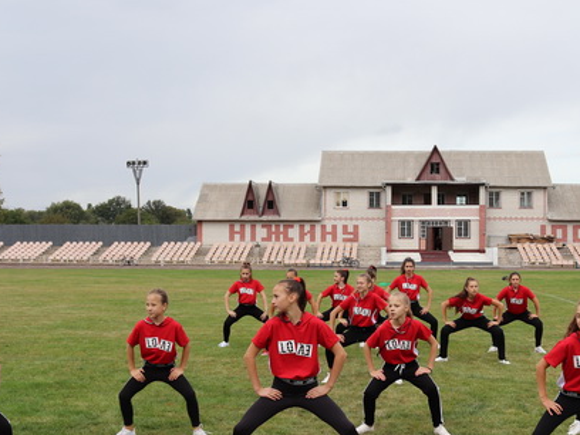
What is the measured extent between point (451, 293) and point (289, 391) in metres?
24.3

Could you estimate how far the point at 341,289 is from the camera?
1564 cm

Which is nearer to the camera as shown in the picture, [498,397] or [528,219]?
[498,397]

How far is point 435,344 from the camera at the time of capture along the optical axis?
9.61 metres

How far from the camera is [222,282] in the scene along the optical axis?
39753 millimetres

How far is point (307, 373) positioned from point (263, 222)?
63409mm

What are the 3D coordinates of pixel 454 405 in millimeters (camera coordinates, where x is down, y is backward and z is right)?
(3077, -11105, 2683)

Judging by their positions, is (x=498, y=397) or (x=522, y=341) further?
(x=522, y=341)

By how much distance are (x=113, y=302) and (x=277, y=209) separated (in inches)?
1746

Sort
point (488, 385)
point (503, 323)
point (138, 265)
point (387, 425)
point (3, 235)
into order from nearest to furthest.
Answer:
point (387, 425) < point (488, 385) < point (503, 323) < point (138, 265) < point (3, 235)

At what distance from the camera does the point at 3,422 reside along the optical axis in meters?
7.92

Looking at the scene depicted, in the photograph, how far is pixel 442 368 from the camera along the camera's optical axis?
14167 mm

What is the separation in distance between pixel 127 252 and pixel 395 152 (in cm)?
2853

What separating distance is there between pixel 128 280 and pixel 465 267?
27.1m

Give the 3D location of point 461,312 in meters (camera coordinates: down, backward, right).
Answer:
(2.12, -15.13, 3.83)

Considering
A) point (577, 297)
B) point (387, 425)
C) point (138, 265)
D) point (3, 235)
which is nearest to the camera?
point (387, 425)

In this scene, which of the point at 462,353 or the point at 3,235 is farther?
the point at 3,235

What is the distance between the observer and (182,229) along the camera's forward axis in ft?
243

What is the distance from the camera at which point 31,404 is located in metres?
11.5

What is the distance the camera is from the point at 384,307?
14318mm

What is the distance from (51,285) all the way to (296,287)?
3222cm

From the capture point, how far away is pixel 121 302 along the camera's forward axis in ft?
91.3

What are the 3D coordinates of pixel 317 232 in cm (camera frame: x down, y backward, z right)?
(151, -6967, 287)
